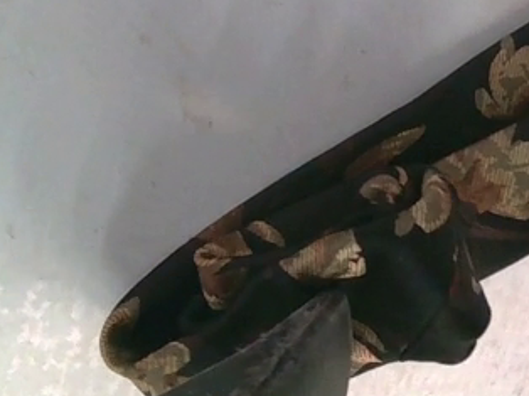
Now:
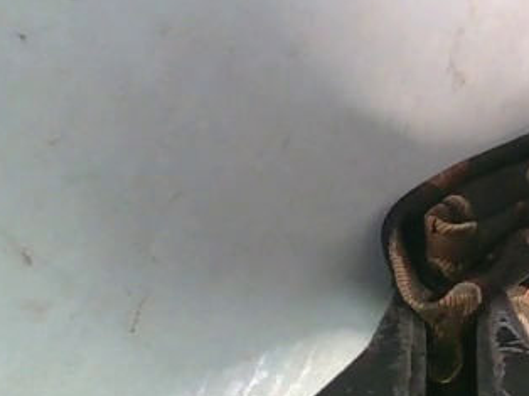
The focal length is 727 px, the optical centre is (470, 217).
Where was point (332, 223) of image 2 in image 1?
[98, 285]
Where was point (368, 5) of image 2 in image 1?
[47, 91]
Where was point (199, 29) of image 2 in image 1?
out of view
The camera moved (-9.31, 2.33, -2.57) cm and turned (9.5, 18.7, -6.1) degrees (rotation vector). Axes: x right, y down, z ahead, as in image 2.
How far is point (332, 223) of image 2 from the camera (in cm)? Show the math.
Match in image 1: (98, 285)
Lens distortion: small
Corrected for the turn = (98, 285) rotated by (-9.5, -18.7, 6.1) degrees = (-312, 380)
Parallax in x = -312 - 332 = -644 px
Pixels from centre = -312 - 470 = -782 px
Depth = (focal length · move right - pixels from centre · move ahead) / parallax = (727 · (-9.31) - (-782) · (-2.57)) / (-644) = (-6768.37 - 2009.74) / (-644) = -8778.11 / (-644) = 13.6 cm
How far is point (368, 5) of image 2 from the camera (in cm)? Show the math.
Match in image 1: (47, 91)
Lens distortion: small
Corrected for the turn = (47, 91) rotated by (-9.5, -18.7, 6.1) degrees = (-329, 123)
Parallax in x = -329 - 368 = -697 px
Pixels from centre = -329 - 470 = -799 px
Depth = (focal length · move right - pixels from centre · move ahead) / parallax = (727 · (-9.31) - (-799) · (-2.57)) / (-697) = (-6768.37 - 2053.43) / (-697) = -8821.8 / (-697) = 12.7 cm
